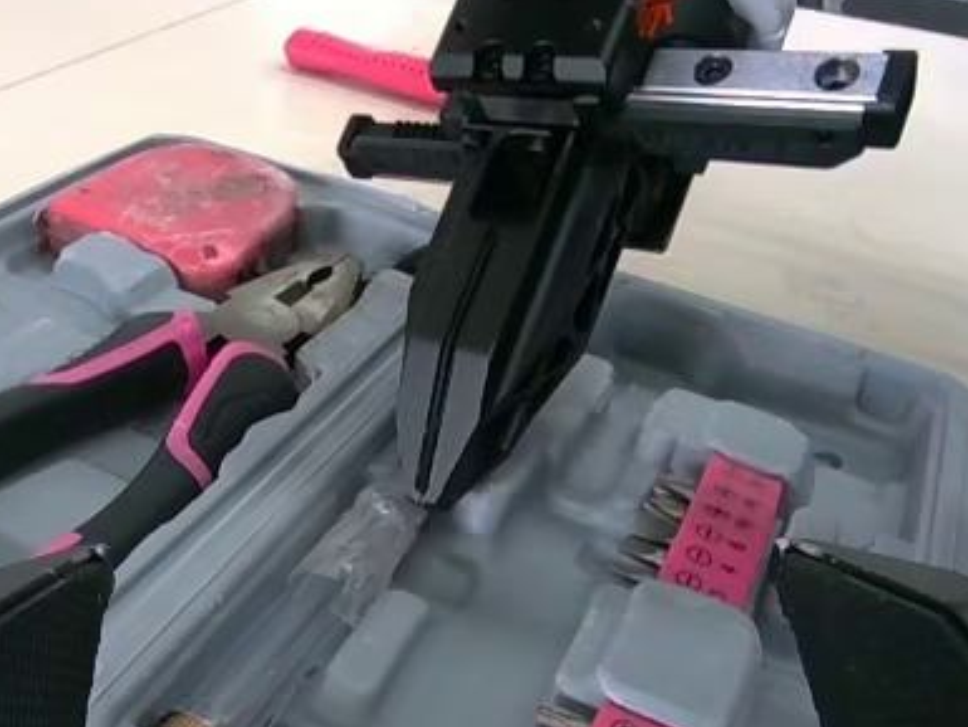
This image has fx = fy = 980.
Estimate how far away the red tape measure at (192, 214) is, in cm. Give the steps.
Actual size ≈ 6.5 cm
Edges: (77, 183), (293, 242)
Size in pixels = √((293 - 77)² + (242 - 183)²) = 224 px
Depth = focal length · actual size / size in pixels = 980 · 6.5 / 224 = 28.4 cm
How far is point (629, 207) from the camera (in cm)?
19.4
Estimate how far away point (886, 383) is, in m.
0.242
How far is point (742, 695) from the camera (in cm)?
16.2
